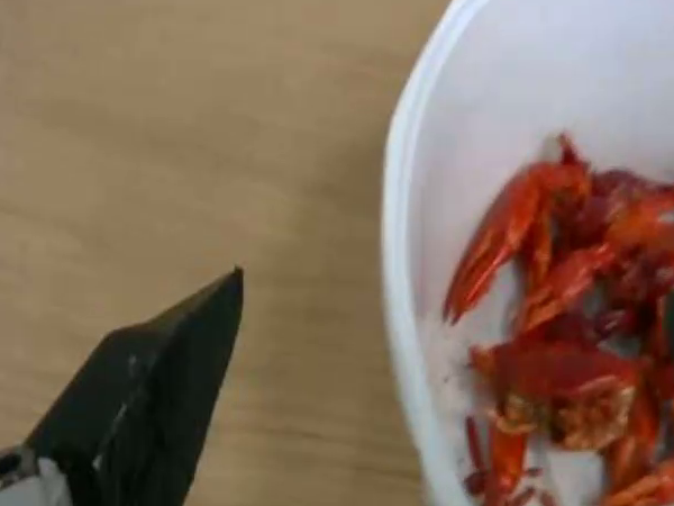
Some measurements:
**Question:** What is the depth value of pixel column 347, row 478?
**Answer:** 22 centimetres

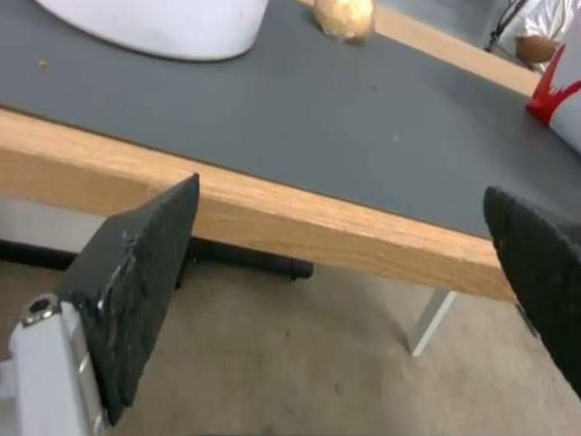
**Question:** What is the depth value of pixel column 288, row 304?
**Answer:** 123 centimetres

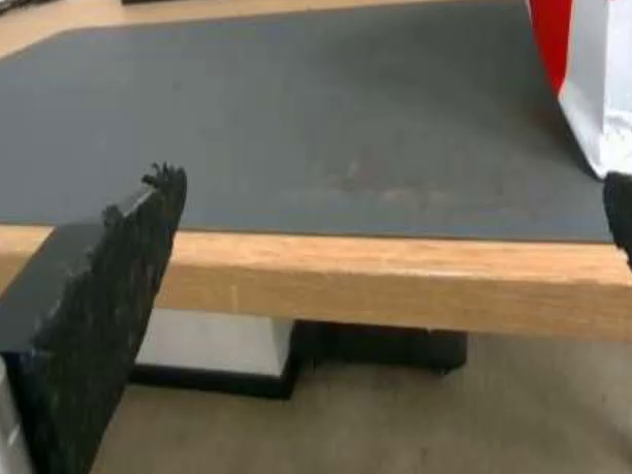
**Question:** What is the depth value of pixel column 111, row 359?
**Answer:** 10 centimetres

